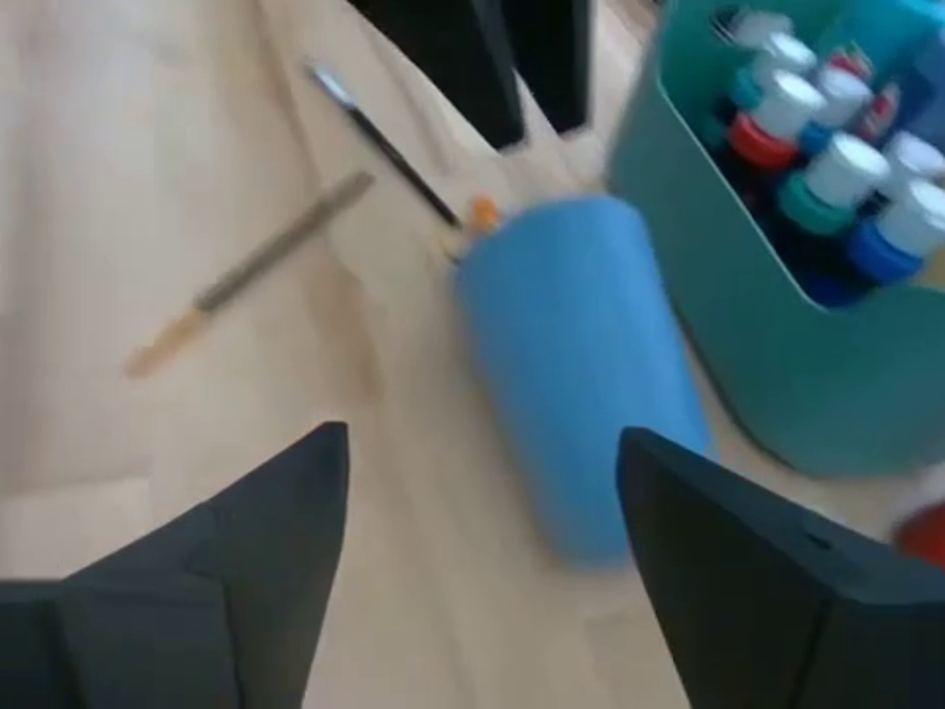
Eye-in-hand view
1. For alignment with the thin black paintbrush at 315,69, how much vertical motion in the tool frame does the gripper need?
Should be 0.085 m up.
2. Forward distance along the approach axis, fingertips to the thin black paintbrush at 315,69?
Roughly 0.338 m ahead of the tips.
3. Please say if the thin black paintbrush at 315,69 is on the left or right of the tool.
Confirmed: left.
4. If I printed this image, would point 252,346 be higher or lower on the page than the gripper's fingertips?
In the image, point 252,346 appears higher than the gripper's fingertips.
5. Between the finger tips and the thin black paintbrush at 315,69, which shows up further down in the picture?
In the picture, the finger tips appear further down.
